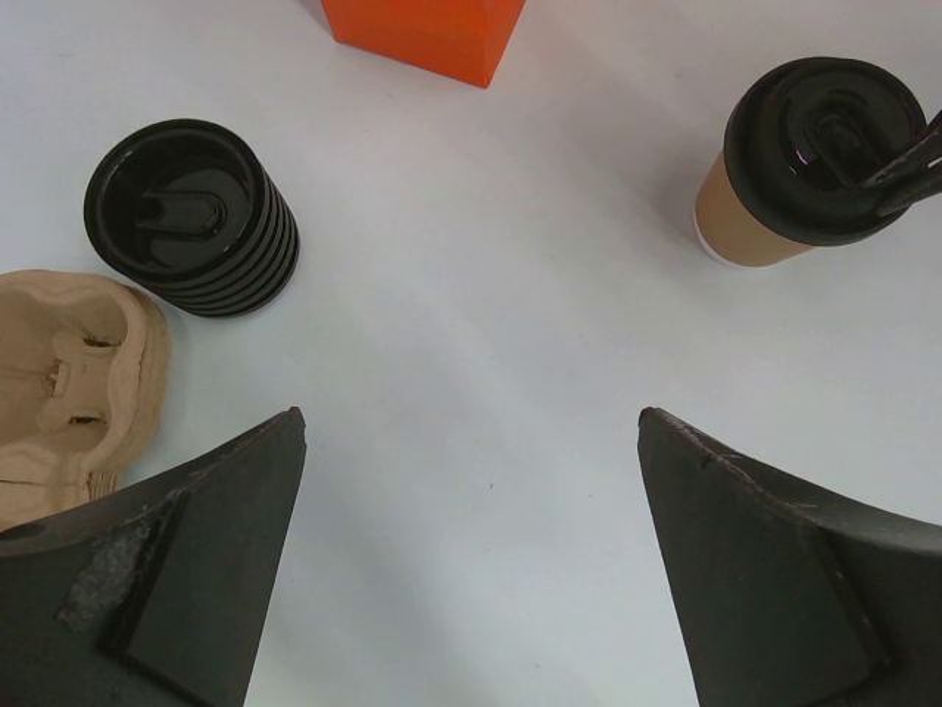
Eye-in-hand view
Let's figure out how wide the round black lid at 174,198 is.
0.088 m
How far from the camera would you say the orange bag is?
0.332 m
